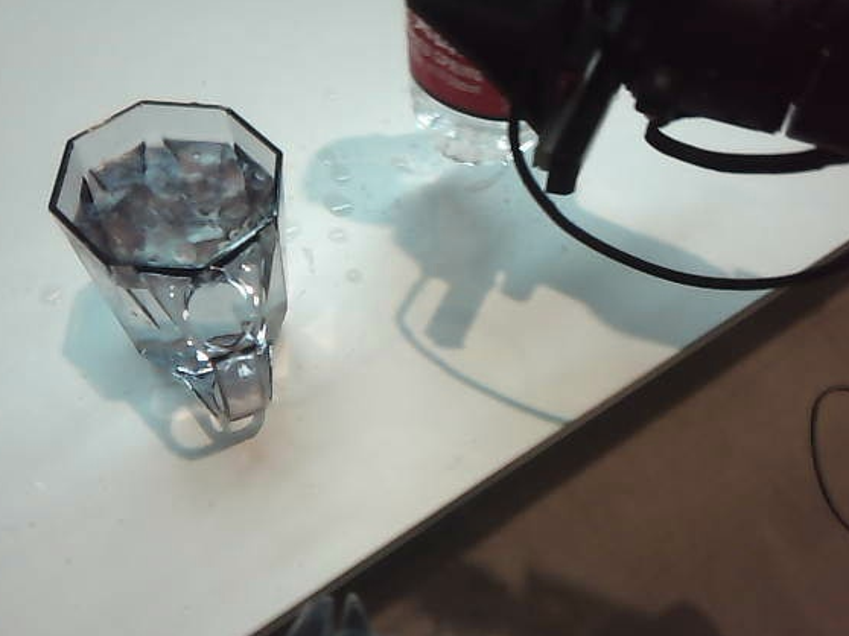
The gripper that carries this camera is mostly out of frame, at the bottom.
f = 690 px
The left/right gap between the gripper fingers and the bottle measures 33 mm to the right.
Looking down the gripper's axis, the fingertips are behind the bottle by 271 mm.
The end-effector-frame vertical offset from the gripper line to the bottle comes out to 23 mm up.
